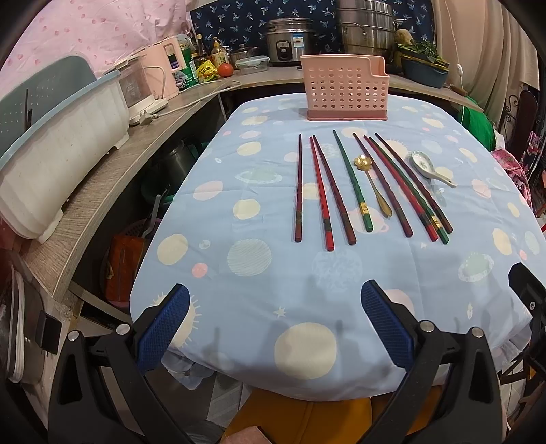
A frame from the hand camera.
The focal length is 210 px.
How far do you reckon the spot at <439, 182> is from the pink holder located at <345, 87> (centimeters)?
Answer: 26.1 centimeters
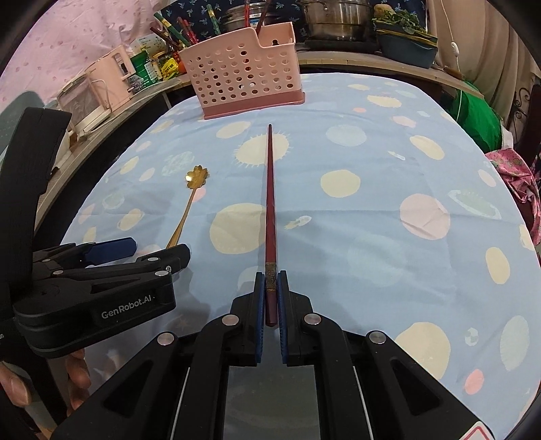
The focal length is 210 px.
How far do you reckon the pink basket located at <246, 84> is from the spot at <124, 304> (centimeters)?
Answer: 33.4 centimeters
